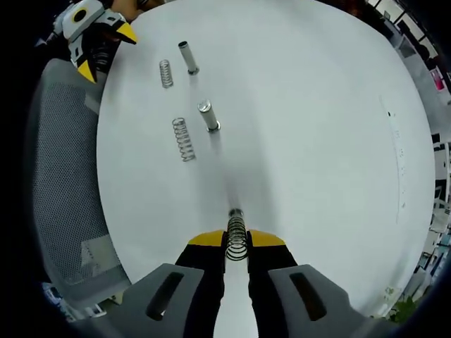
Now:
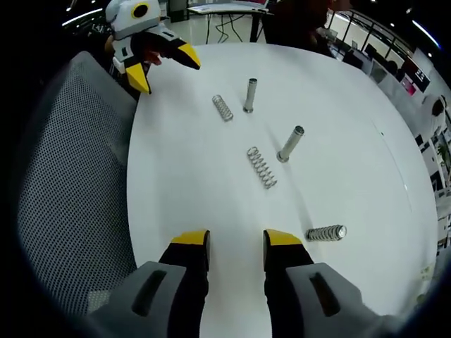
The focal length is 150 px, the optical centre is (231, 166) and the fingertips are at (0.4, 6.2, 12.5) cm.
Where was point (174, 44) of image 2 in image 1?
[114, 27]
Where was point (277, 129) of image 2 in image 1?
[220, 95]
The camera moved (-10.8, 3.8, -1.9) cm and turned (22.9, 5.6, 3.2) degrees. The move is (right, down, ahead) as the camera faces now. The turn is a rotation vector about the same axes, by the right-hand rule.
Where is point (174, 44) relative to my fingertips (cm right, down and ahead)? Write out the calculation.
Match in image 1: (114, 27)
Lens distortion: too large to triangulate
Estimated depth ~ 14.6 cm
Right of the camera ~ -8.1 cm
Down from the camera ~ -17.4 cm
Offset = (right, down, depth) - fingertips = (-8.1, -17.4, 14.6) - (0.4, 6.2, 12.5) = (-8.5, -23.6, 2.1) cm
Between the fingers? no
